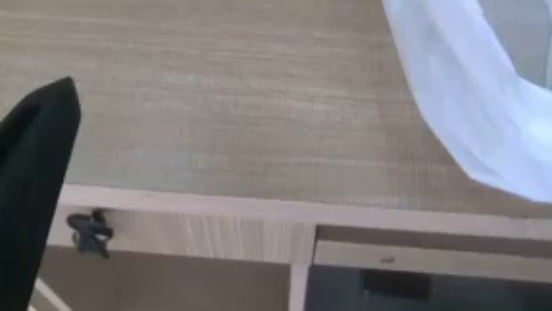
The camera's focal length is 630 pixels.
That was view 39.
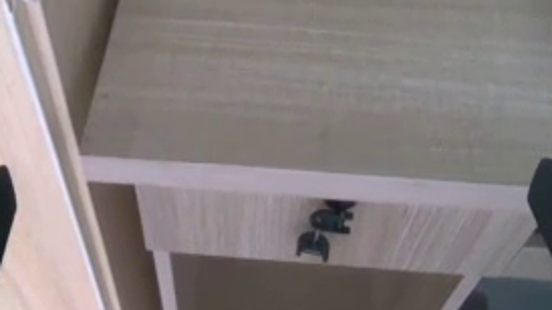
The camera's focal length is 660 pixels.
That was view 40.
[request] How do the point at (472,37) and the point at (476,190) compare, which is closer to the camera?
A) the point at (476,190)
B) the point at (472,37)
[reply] A) the point at (476,190)
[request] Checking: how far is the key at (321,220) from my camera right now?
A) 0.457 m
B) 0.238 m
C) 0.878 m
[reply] A) 0.457 m
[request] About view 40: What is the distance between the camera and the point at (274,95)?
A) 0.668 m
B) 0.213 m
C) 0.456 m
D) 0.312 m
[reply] C) 0.456 m
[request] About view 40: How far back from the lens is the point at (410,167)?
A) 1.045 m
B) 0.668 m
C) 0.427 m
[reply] C) 0.427 m
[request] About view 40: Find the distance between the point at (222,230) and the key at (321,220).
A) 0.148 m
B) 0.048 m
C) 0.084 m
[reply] C) 0.084 m
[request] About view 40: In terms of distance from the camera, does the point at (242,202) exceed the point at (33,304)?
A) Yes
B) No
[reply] B) No
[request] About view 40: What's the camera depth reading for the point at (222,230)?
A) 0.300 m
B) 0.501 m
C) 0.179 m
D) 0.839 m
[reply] B) 0.501 m
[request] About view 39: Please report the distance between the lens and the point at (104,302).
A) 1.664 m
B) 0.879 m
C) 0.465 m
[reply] B) 0.879 m
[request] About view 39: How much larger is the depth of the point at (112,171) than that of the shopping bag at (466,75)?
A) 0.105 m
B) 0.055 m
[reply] B) 0.055 m
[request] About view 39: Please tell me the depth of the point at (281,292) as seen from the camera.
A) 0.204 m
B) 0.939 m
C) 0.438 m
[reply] B) 0.939 m
